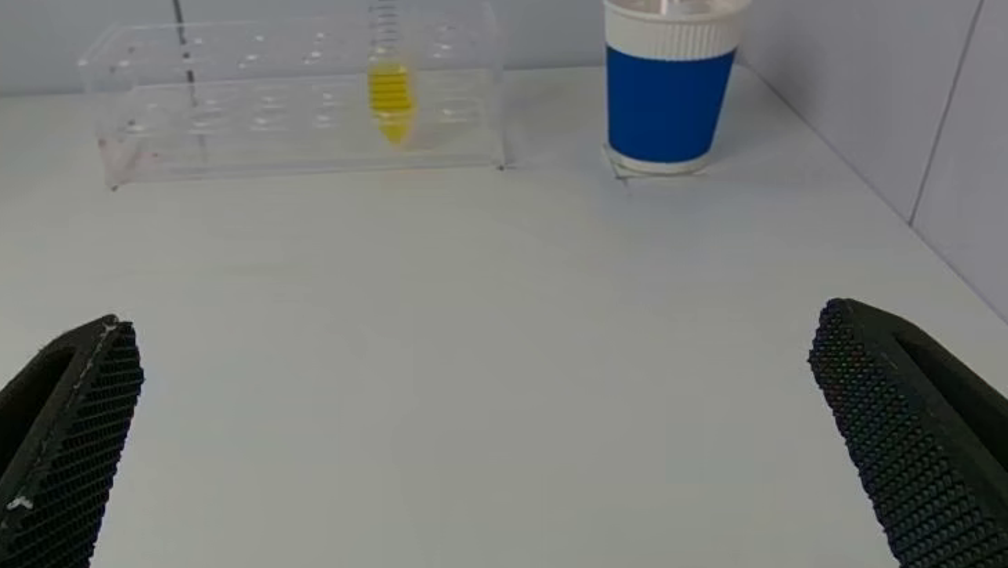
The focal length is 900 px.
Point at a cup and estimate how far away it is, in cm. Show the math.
Position in the image: (673, 49)
Edges: (606, 76), (728, 76)
Size in pixels = 728 - 606 = 122 px
Physical size ≈ 6.3 cm
Depth = focal length × physical size / size in pixels = 900 × 6.3 / 122 = 46.5 cm
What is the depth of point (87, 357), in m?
0.113
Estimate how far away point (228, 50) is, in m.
0.662
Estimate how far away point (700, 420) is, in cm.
34.1
